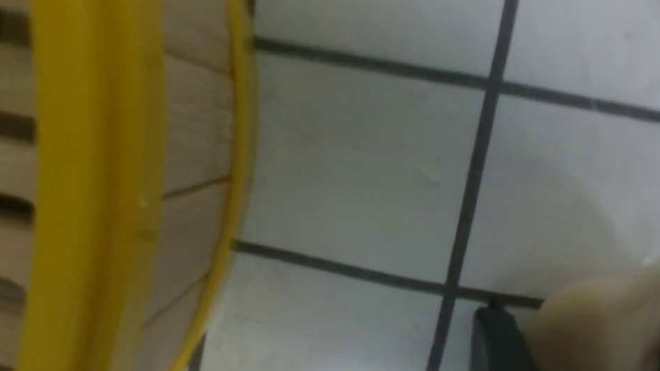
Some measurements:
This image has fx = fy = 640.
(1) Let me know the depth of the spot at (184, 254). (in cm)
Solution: The spot at (184, 254) sits about 9.4 centimetres away.
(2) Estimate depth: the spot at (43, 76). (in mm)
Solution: It's about 61 millimetres away.
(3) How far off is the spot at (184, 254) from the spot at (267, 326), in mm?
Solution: I get 41 millimetres.
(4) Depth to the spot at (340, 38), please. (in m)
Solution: Roughly 0.124 metres.
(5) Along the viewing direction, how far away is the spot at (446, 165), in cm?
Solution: Somewhere near 12.4 centimetres.
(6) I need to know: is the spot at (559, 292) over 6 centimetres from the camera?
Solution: yes
